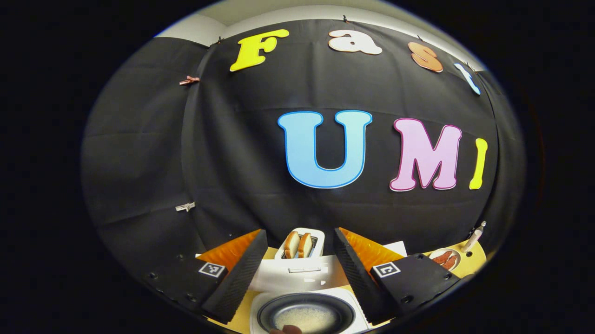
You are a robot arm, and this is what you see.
1. what depth is the toaster at pixel (318, 242) at
Use cm.
43cm
2. what depth is the spot at pixel (414, 137) at
Use cm.
38cm
3. what depth is the spot at pixel (208, 238) at
Use cm.
63cm
4. what depth is the spot at pixel (222, 272) at
Use cm.
6cm
5. what depth is the spot at pixel (385, 84) at
Use cm.
36cm
6. what depth is the spot at pixel (256, 217) at
Use cm.
57cm
7. I'd like the distance from the camera to the spot at pixel (203, 99). Use cm.
54cm
8. Less than 100cm from the camera: is that where the spot at pixel (287, 183) is?
yes
